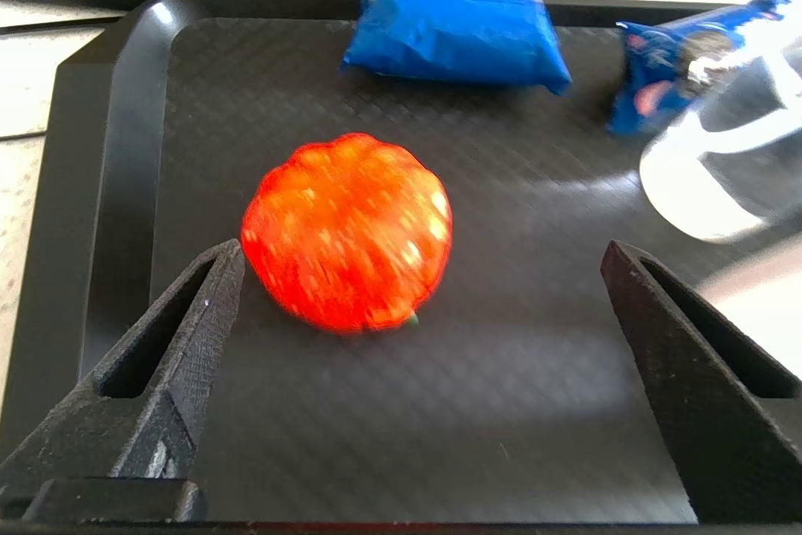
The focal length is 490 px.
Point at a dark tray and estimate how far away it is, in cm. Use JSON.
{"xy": [468, 418], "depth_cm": 20.7}
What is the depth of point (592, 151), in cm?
25.7
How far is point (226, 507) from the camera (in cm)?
18.9
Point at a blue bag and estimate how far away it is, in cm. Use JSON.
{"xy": [468, 41], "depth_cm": 22.4}
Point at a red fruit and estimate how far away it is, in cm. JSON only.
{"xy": [345, 224], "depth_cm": 16.5}
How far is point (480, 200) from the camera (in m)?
0.24
